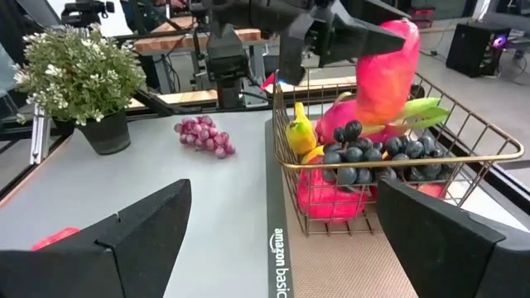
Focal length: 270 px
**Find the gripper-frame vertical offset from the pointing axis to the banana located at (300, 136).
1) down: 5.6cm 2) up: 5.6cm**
1

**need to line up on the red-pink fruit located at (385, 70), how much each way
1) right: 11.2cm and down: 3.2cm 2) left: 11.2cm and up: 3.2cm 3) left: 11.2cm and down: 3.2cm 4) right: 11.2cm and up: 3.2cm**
4

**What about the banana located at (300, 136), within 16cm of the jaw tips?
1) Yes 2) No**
2

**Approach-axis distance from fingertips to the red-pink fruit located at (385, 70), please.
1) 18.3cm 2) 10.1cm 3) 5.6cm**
1

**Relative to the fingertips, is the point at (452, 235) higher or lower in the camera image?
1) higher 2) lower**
2

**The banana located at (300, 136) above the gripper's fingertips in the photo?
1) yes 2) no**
1

